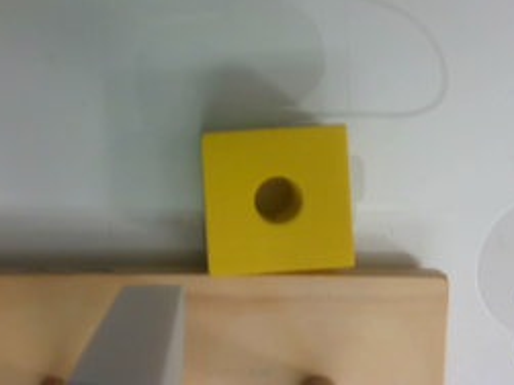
Looking at the block at (x=275, y=183), how wide is it?
Answer:
The block at (x=275, y=183) measures 4.9 centimeters across.
What distance is the block at (x=275, y=183) from the camera at?
Answer:
Judging by eye, the block at (x=275, y=183) is 23.4 centimeters from the camera.
